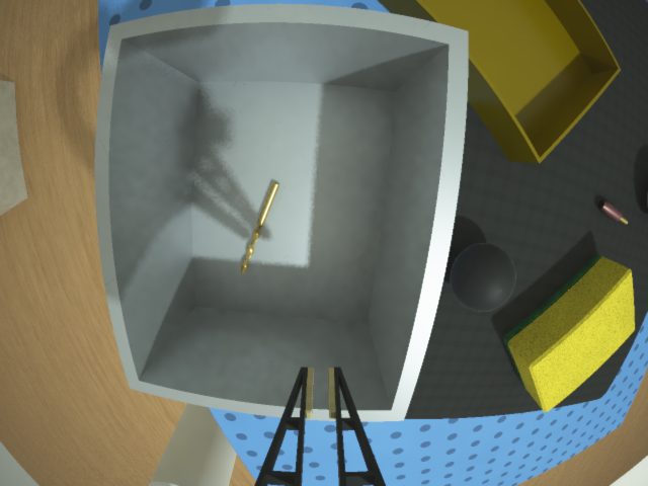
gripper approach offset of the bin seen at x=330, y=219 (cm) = 7.3
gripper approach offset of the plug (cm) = 6.6
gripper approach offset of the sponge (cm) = 3.5
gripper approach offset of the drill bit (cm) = 6.9
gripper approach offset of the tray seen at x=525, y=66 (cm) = 7.5
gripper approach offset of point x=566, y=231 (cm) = 7.6
